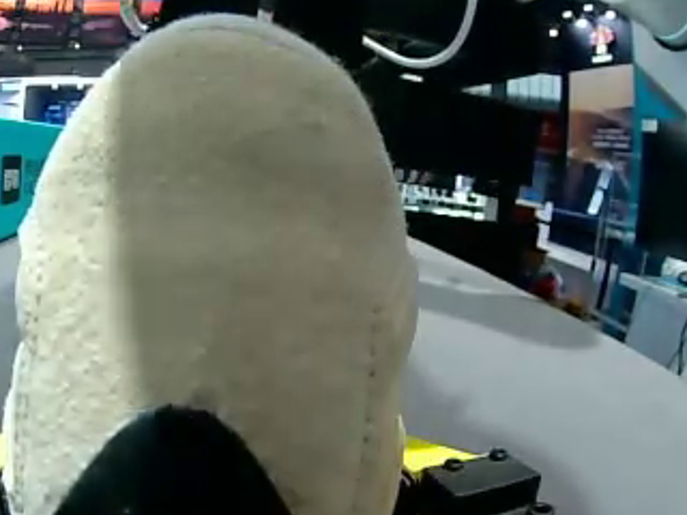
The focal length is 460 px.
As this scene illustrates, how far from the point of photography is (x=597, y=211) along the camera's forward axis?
2671 millimetres

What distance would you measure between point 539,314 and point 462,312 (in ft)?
0.322

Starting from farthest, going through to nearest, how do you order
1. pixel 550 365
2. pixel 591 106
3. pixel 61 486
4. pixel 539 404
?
pixel 591 106 → pixel 550 365 → pixel 539 404 → pixel 61 486

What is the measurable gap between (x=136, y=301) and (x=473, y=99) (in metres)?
3.094

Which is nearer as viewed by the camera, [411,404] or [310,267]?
[310,267]

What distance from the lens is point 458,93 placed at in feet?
9.154

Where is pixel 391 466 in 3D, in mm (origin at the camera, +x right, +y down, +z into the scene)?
(9, 32, 66)

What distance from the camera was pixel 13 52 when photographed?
11.883ft

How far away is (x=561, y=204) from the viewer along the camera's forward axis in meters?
4.074

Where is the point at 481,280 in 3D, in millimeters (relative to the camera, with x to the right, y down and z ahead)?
(174, 26, 550)

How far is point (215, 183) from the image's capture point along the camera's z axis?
2.14 inches

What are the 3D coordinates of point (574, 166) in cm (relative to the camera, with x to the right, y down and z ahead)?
(228.5, -86.0, 394.5)

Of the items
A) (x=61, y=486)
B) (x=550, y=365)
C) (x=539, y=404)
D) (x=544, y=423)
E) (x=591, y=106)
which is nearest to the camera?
(x=61, y=486)

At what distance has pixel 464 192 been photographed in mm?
2940

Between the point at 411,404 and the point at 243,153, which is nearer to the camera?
the point at 243,153

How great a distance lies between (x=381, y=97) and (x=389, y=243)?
284.6 centimetres

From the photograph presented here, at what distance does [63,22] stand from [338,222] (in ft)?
17.854

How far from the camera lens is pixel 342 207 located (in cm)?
6.3

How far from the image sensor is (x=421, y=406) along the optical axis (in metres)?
0.216

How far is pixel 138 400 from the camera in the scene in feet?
0.164

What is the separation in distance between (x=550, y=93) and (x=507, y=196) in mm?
1865

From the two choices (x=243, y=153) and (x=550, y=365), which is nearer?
(x=243, y=153)
